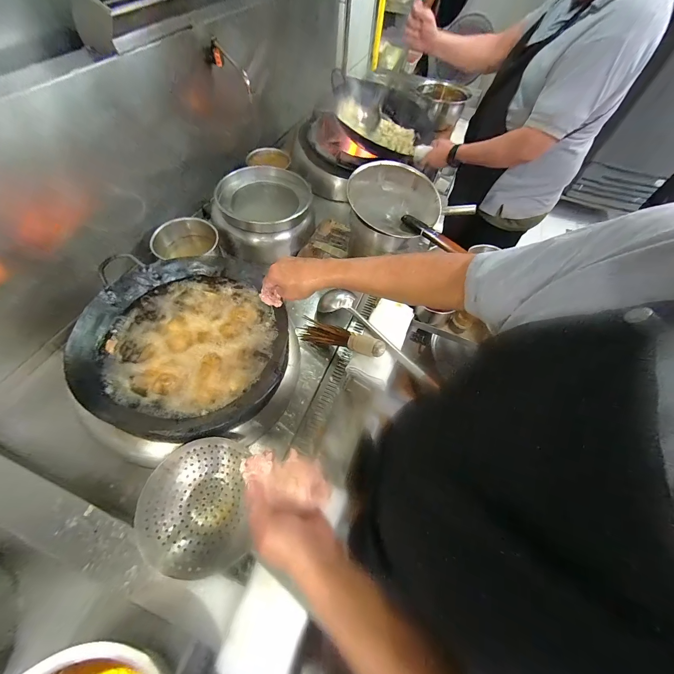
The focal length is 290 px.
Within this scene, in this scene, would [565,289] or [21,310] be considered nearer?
[565,289]

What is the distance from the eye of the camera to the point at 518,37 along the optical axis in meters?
0.960

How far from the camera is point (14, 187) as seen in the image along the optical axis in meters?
0.677

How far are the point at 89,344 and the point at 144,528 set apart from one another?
1.275 ft

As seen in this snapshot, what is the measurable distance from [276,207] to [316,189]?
27.4cm

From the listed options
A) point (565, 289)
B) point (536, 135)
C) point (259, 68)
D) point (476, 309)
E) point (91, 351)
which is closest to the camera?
point (565, 289)

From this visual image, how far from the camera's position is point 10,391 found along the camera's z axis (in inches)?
30.34

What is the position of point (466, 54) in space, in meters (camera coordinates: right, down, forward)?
(0.466, -1.021, 1.056)

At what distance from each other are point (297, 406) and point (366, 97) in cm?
134.0

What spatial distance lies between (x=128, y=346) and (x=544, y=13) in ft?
4.799

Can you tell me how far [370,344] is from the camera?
0.785 metres

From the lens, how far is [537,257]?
329mm

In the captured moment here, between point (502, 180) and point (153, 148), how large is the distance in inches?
51.09

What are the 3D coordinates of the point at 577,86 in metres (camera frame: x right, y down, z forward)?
(0.641, -0.668, 0.779)

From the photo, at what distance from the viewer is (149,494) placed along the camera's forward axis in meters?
0.588

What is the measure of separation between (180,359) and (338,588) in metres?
0.514

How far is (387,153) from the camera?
1.181 m

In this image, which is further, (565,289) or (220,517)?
(220,517)

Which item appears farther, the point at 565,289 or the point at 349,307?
the point at 349,307

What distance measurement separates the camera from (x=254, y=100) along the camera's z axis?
1.259 metres

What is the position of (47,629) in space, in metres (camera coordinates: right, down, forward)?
(-0.579, 0.586, 0.586)

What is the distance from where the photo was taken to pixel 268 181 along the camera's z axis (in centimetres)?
111.7

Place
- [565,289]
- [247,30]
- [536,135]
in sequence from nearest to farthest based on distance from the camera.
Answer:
[565,289] → [536,135] → [247,30]
